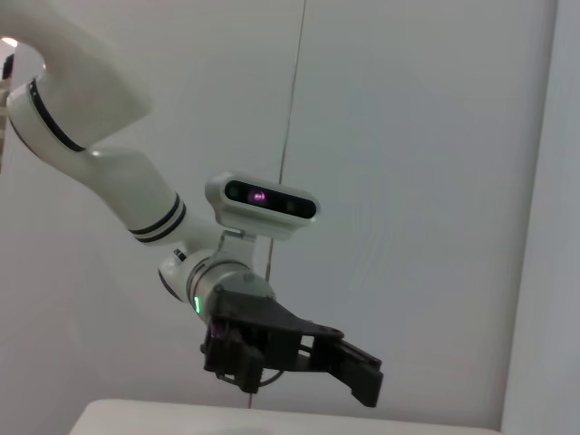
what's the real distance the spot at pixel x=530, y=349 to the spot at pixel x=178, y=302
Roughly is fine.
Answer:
About 19 inches apart.
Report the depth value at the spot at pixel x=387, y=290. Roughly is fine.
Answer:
It's roughly 31 inches from the lens.
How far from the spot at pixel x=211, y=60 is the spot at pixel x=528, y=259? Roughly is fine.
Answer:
Estimated: 21 inches.
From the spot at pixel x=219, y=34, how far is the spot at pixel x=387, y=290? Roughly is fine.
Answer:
Just about 17 inches.
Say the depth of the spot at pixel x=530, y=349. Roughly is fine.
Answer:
I'd estimate 30 inches.
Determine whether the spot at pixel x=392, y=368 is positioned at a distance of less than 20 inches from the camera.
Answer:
No
